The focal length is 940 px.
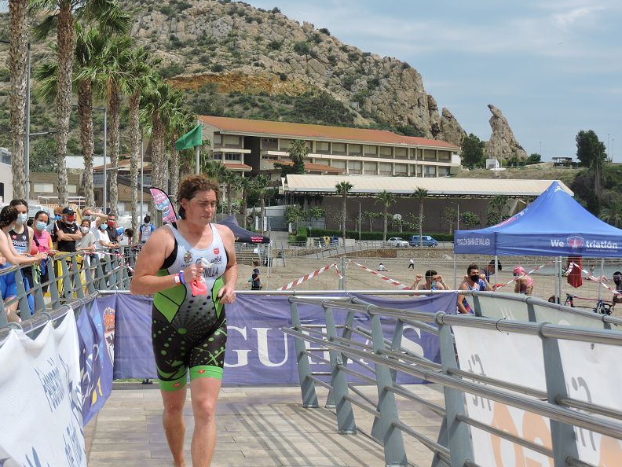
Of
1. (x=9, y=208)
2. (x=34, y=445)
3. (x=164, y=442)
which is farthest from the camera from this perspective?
(x=9, y=208)

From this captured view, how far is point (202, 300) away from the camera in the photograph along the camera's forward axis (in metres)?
5.76

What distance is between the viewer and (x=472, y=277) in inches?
628

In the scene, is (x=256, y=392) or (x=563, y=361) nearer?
(x=563, y=361)

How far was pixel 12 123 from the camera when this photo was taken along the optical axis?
25.5 m

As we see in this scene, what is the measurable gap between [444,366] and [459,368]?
0.20 m

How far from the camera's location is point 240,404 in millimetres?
10377

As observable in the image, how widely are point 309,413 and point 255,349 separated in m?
2.10

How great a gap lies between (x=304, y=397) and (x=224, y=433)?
6.78 ft

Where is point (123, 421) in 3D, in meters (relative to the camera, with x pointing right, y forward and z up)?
(-1.82, 9.08, -1.82)

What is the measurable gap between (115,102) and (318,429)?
3478cm

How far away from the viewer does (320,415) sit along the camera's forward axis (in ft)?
32.2

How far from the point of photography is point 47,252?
12304mm

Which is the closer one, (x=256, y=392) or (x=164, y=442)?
(x=164, y=442)

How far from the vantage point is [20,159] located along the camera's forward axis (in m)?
25.7

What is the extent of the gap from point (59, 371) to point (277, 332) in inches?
301

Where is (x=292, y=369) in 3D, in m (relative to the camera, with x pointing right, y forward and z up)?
(-0.24, 11.99, -1.73)

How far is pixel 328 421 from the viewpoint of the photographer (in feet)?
31.0

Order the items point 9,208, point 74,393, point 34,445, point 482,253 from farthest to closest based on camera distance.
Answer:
point 482,253 > point 9,208 > point 74,393 > point 34,445

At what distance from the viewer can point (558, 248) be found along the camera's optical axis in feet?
66.5

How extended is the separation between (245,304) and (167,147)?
55.4 meters

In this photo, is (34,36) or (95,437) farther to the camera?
(34,36)

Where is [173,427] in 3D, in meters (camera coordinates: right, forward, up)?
(-0.89, 6.01, -1.24)
